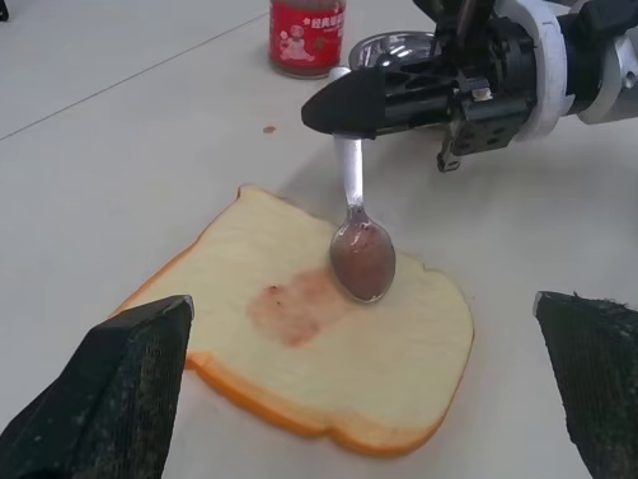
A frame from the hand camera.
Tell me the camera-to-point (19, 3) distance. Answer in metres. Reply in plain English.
Along the camera's viewing axis, point (19, 3) is 0.476 meters out.

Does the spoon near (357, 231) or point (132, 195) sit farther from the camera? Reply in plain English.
Out of the spoon near (357, 231) and point (132, 195), the one further from the camera is point (132, 195).

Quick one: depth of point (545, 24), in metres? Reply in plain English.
From where the picture was taken, point (545, 24) is about 0.227 meters away.

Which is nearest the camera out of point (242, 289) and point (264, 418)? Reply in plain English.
Of point (242, 289) and point (264, 418), the camera is closer to point (264, 418).

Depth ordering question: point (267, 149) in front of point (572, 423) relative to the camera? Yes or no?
No.

